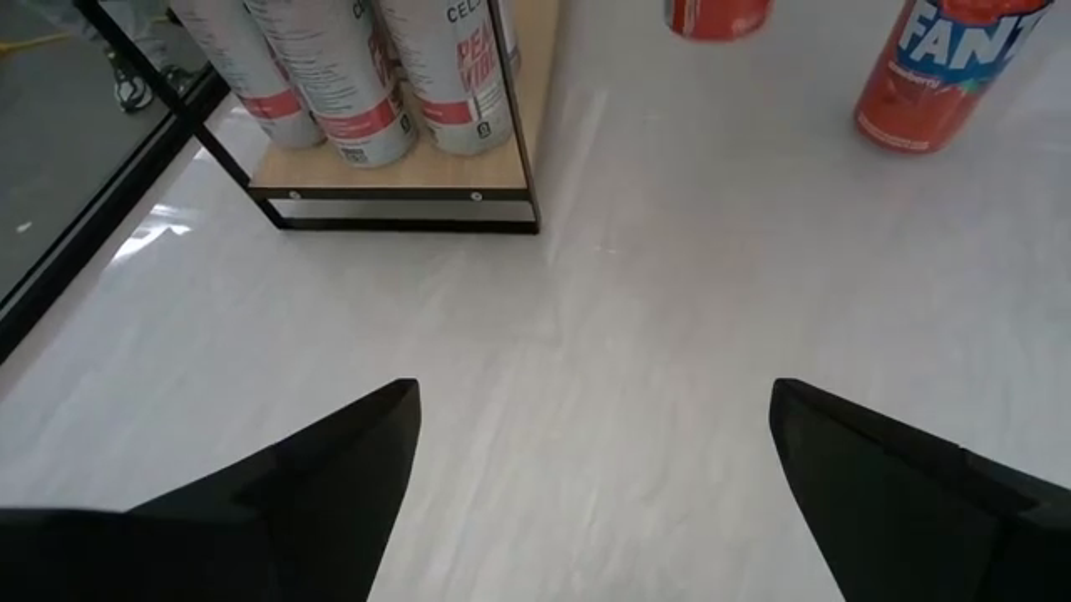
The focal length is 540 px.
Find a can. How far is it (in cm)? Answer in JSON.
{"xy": [325, 35], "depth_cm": 27.2}
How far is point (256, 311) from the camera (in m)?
0.371
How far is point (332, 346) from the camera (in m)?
0.350
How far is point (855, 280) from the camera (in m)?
0.327
